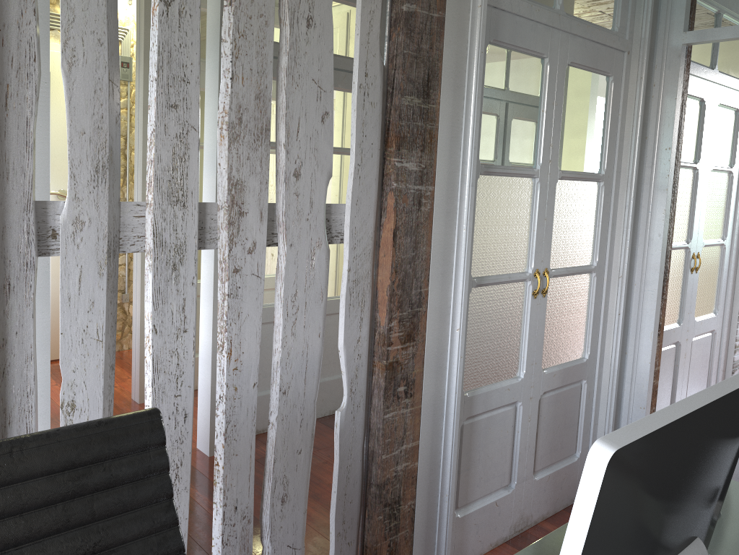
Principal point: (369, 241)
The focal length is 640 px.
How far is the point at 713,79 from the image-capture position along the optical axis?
3.49m

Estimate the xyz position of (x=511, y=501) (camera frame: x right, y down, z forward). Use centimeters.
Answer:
(59, 108, 265)

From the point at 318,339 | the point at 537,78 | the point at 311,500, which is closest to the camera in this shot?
the point at 318,339

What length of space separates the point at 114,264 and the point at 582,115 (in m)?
2.02

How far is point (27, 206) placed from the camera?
131 cm

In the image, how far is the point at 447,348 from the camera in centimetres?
219

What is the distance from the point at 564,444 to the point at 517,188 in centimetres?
126

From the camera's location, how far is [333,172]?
16.5 ft

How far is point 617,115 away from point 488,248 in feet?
3.34

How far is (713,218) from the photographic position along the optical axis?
3782mm

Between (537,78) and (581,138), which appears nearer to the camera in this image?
(537,78)

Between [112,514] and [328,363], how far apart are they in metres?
2.78

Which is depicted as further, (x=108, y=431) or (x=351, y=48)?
(x=351, y=48)

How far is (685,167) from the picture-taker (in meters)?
3.43

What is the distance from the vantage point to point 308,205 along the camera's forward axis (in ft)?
5.87

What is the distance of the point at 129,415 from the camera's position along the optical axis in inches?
46.3

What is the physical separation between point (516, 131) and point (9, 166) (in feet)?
5.67

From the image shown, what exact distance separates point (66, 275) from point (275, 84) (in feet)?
10.6

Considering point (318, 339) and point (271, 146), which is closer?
point (318, 339)

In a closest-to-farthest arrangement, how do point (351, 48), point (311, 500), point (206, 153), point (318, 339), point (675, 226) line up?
1. point (318, 339)
2. point (311, 500)
3. point (206, 153)
4. point (675, 226)
5. point (351, 48)

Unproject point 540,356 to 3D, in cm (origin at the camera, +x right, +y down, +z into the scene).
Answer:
(72, 48, 267)

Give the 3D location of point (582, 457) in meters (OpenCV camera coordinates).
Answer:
(1.00, 1.01, 3.01)

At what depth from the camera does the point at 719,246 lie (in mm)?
3890
